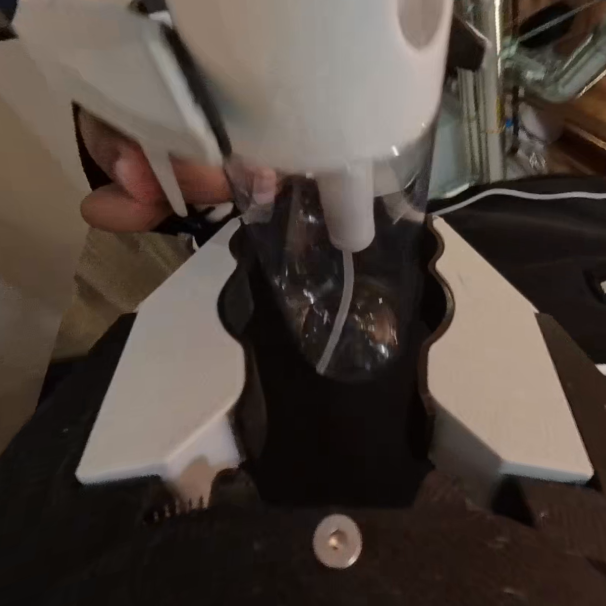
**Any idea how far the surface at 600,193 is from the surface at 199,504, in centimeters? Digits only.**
38.9

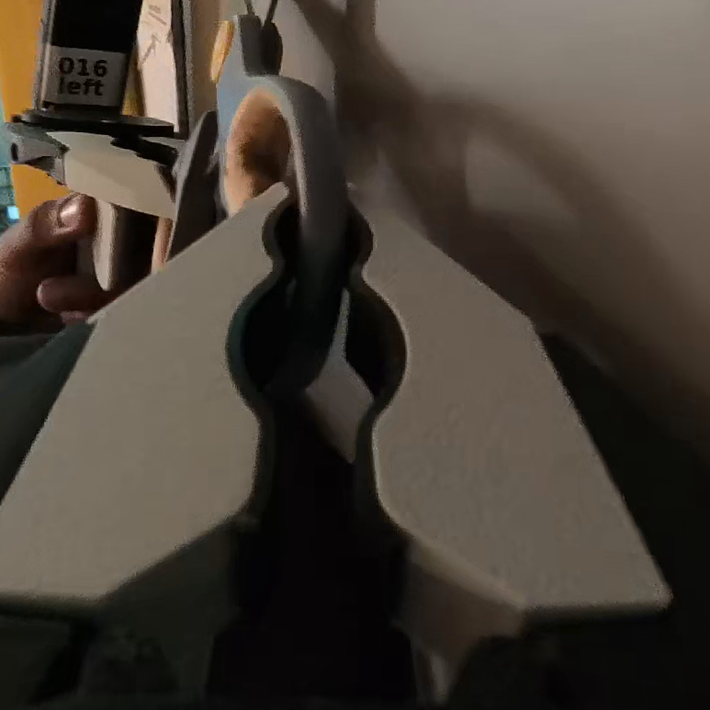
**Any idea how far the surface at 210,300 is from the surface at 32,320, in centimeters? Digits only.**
28.7

